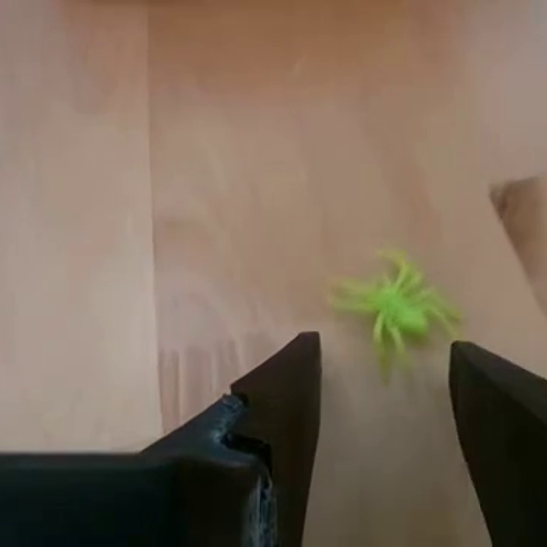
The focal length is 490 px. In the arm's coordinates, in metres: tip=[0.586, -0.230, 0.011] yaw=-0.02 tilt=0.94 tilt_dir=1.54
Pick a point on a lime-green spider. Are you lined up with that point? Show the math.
Lime-green spider: at (395, 309)
Where the gripper would land, going straight down: (383, 364)
Error right in the image ≈ 0.004 m
Error up in the image ≈ 0.013 m
Image right, in the arm's axes = (cos(yaw), sin(yaw)) = (cos(-0.02), sin(-0.02)) = (1.000, -0.020)
Image up, in the arm's axes = (-sin(yaw), cos(yaw)) = (0.020, 1.000)
Move = error right * image right + error up * image up = 0.004 * (1.000, -0.020) + 0.013 * (0.020, 1.000) = (0.004, 0.013) m
New position = tip + move = (0.586, -0.230) + (0.004, 0.013) = (0.590, -0.217) m
Distance to move = sqrt(0.004^2 + 0.013^2) = 0.014 m
Lined up (within 0.02 m)? 0.014 < 0.02, so yes
